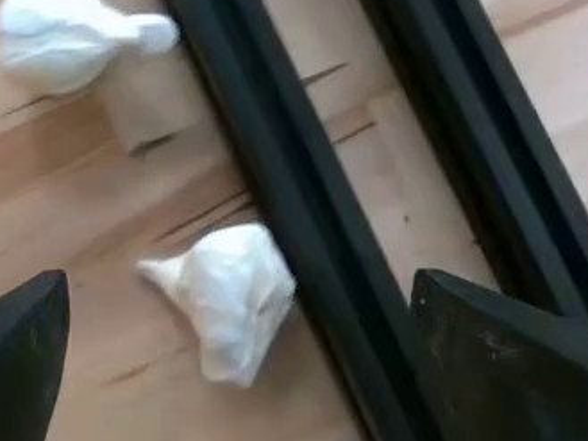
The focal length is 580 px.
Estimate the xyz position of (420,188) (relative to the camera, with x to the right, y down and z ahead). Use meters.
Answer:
(0.035, -0.009, 0.173)

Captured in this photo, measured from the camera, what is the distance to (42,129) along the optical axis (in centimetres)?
14.8

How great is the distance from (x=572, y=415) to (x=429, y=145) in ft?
0.361

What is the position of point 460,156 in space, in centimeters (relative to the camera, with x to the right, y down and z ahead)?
(4.6, -1.8, 17.2)

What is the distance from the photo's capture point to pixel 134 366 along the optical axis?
0.150m

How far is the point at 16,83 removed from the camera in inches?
5.79

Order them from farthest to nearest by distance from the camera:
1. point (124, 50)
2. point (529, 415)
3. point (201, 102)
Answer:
point (201, 102) > point (124, 50) > point (529, 415)

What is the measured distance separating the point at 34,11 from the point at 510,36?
13.7cm

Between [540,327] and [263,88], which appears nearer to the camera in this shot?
[540,327]

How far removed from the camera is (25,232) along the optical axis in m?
0.145

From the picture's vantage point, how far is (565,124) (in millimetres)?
185

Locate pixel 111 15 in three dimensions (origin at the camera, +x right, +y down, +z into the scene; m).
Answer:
(-0.045, -0.051, 0.137)

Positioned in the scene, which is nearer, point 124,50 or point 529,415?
point 529,415

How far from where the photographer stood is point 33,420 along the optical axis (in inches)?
3.28

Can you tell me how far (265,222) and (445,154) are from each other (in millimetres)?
56

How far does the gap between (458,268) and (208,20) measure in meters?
0.098

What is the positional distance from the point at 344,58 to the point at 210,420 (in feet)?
0.355

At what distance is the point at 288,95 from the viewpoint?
15.1 cm

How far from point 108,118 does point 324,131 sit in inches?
2.31

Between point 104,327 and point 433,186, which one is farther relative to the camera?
point 433,186

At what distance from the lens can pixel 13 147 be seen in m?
0.146

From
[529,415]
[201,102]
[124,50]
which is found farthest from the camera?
[201,102]

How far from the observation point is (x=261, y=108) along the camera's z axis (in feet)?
0.494
